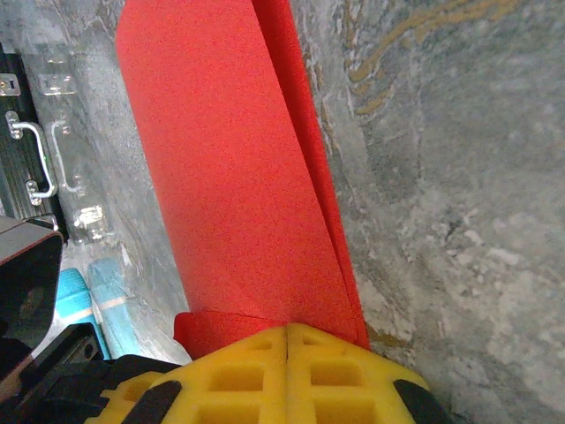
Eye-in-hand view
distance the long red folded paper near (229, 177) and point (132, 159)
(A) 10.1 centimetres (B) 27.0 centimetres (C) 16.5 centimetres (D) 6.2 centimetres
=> A
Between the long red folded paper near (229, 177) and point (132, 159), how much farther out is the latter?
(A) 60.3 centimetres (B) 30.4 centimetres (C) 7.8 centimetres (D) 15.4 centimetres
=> C
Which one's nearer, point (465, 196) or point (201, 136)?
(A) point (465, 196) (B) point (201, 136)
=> A
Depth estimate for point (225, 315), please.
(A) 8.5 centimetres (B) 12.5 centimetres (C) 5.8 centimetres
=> B
